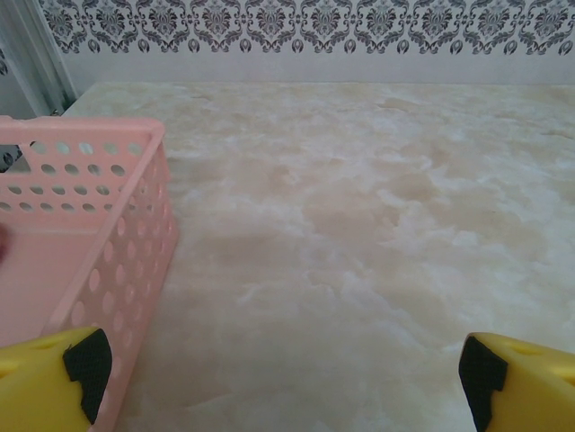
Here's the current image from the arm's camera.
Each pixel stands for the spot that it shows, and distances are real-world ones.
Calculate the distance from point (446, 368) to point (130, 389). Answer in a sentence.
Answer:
As the crow flies, point (446, 368) to point (130, 389) is 16.0 centimetres.
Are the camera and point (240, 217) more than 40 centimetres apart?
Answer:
nope
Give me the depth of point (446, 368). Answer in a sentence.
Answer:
Point (446, 368) appears at a camera distance of 18.0 centimetres.
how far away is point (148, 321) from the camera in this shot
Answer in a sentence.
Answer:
Point (148, 321) is at a depth of 19.9 centimetres.
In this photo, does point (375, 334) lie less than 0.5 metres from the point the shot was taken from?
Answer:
yep
